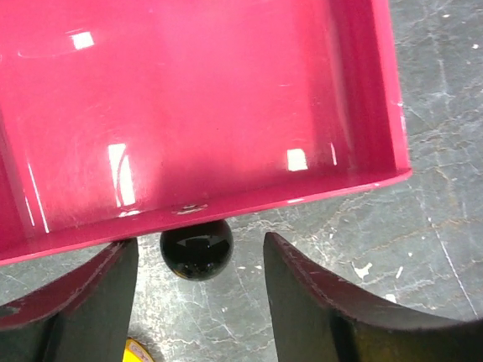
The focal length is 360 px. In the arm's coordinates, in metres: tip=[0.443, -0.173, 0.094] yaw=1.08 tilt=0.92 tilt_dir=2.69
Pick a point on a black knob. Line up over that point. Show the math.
Black knob: pixel (196, 246)
Going straight down, the gripper lands at: (200, 242)
Offset right in the image ≈ -0.001 m
Offset up in the image ≈ 0.000 m
Image right, in the arm's axes = (cos(yaw), sin(yaw)) = (cos(1.08), sin(1.08)) = (0.471, 0.882)
Image up, in the arm's axes = (-sin(yaw), cos(yaw)) = (-0.882, 0.471)
Move = offset right · image right + offset up · image up = -0.001 · (0.471, 0.882) + 0.000 · (-0.882, 0.471) = (0.000, -0.001) m
Goal = tip + move = (0.443, -0.173) + (0.000, -0.001) = (0.443, -0.174) m
Length of the move = √(0.000² + (-0.001)²) = 0.001 m
Lined up before moving (within 0.02 m)? 0.001 < 0.02, so yes
